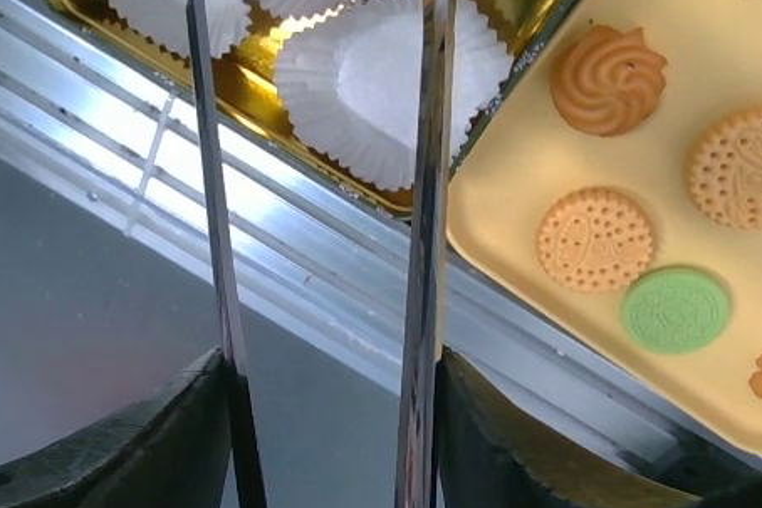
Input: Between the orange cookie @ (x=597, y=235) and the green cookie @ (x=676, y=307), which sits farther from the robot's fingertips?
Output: The green cookie.
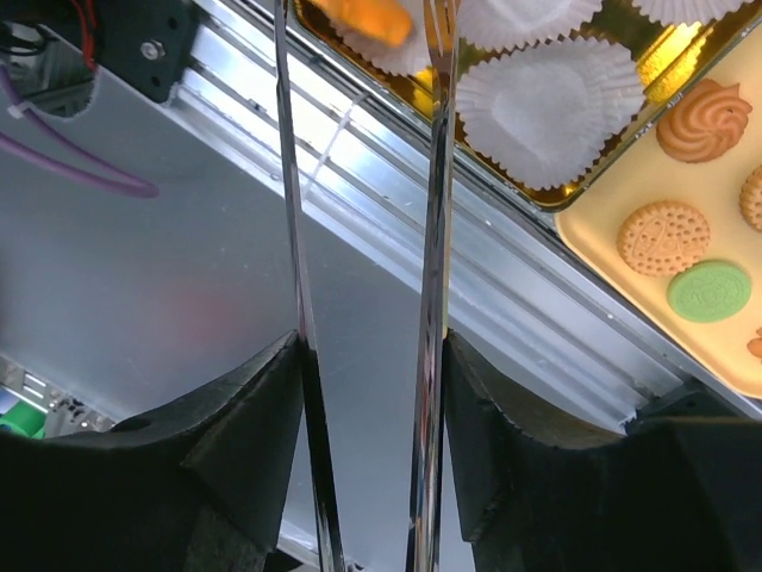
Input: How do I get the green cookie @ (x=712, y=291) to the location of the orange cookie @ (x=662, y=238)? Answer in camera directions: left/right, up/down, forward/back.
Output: 39 mm left, then 31 mm up, then 14 mm back.
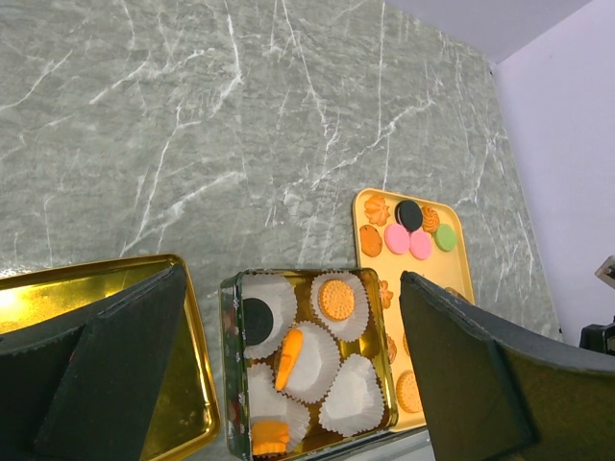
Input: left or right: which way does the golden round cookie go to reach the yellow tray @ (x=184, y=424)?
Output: Left.
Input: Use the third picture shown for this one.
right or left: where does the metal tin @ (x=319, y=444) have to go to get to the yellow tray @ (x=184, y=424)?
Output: Left.
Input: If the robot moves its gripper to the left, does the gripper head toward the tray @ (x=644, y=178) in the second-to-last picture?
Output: No.
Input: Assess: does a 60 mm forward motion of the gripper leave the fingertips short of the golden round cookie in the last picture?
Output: Yes.
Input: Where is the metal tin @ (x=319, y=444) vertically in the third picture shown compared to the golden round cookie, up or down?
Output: Down.
